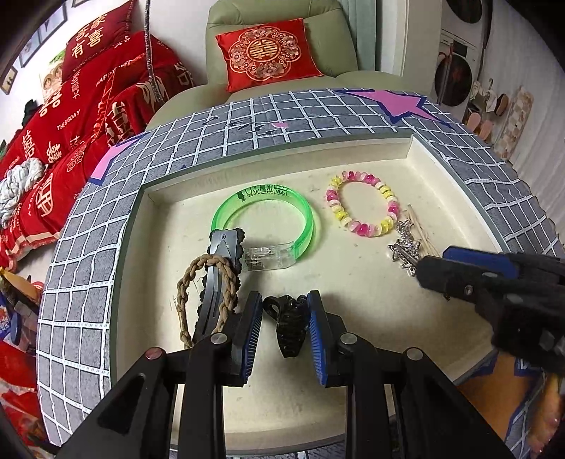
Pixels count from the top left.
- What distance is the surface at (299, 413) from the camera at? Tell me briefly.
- The camera is 3.8 in from the surface at (299, 413).
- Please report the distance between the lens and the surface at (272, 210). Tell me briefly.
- About 7.0 in.
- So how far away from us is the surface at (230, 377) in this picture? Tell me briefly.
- 2.6 in from the camera.
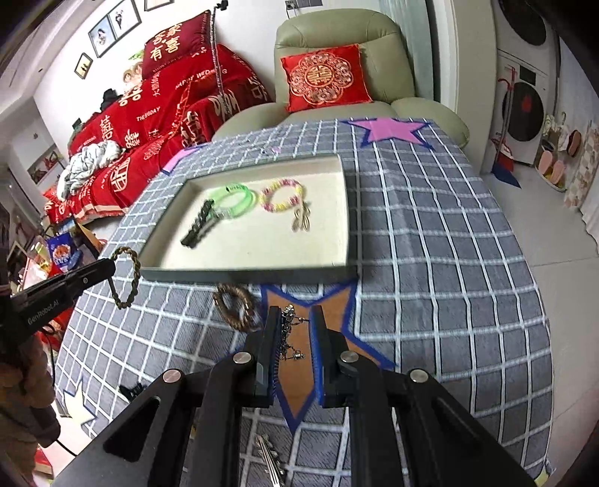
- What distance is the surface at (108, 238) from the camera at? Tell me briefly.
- The camera is 58.6 in from the surface at (108, 238).
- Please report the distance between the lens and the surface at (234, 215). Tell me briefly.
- About 13.0 in.
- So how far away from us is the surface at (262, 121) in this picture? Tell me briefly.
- 33.0 in from the camera.
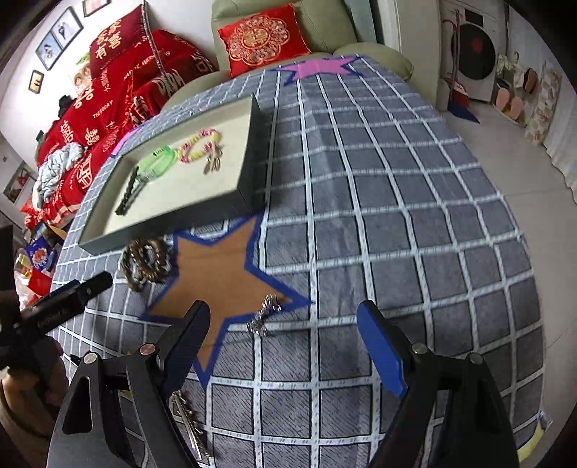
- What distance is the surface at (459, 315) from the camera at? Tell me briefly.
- The camera is 4.4 in from the surface at (459, 315).
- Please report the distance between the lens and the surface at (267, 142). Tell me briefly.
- About 9.8 in.
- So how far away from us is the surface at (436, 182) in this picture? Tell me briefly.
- 6.5 in from the camera.
